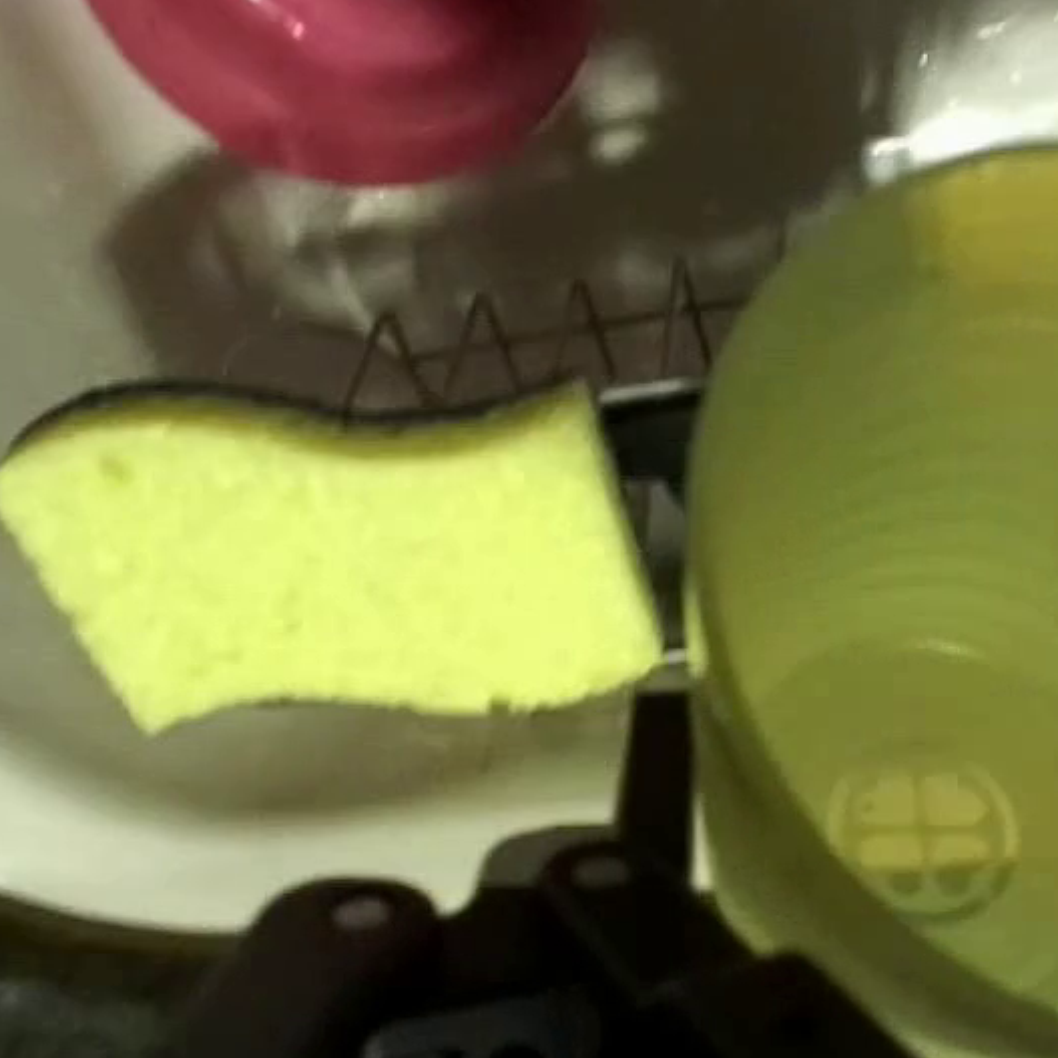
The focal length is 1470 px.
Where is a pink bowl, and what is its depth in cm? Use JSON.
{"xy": [356, 27], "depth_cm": 34.8}
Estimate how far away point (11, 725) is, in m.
0.323
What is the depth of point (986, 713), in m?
0.189
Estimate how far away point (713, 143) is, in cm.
39.8
